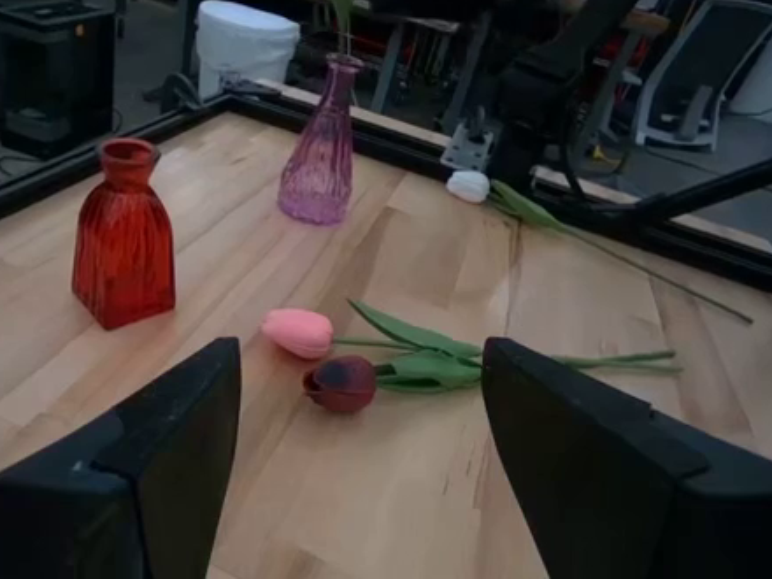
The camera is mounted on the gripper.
1. If the red vase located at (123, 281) were dragged vertically to the bottom of the photo, would the bottom-left quarter contain it?
Yes
2. Would turning the camera left swing it toward or away from the red vase?
Toward
